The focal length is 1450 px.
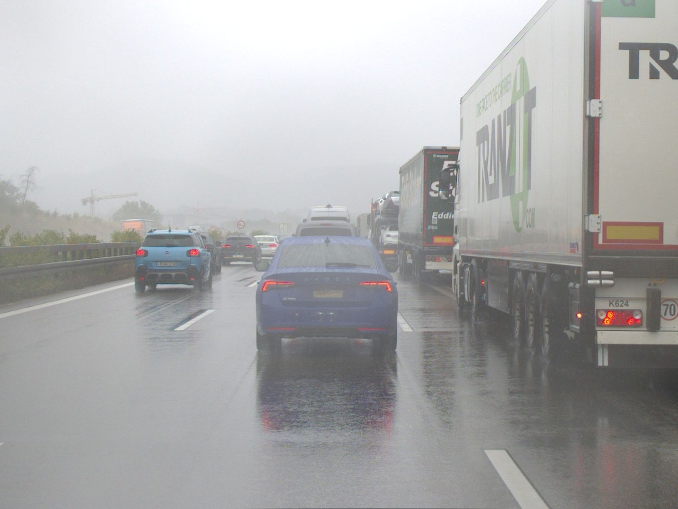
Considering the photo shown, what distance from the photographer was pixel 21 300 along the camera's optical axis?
3134 cm

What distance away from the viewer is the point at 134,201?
31512 mm

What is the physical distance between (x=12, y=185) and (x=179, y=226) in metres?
5.76

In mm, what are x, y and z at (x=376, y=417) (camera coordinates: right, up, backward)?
(436, -1892, -17027)

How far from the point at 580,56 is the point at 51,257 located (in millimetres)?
20189

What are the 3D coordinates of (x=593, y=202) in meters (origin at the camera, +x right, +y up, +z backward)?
(2.31, 0.47, -13.16)

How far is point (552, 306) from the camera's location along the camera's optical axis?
1324cm

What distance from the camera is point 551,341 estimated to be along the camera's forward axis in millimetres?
13211

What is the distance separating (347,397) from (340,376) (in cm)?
28

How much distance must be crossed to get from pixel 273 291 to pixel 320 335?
0.78 meters

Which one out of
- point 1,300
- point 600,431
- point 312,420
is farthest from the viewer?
point 1,300

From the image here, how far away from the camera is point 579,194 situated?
13205 millimetres

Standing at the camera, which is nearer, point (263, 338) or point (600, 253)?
point (600, 253)

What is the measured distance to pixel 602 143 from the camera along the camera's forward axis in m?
13.1

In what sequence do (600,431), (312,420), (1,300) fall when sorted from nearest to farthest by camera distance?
(600,431)
(312,420)
(1,300)

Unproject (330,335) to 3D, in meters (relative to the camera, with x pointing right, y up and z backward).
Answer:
(-0.10, -0.94, -17.06)

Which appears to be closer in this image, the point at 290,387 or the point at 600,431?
the point at 600,431

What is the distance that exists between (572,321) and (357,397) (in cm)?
437

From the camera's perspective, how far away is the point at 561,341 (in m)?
13.2

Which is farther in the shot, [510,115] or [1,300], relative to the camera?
[1,300]

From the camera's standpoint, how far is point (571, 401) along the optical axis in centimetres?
1329

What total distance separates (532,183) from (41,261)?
1987 centimetres

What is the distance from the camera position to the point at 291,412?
670 inches
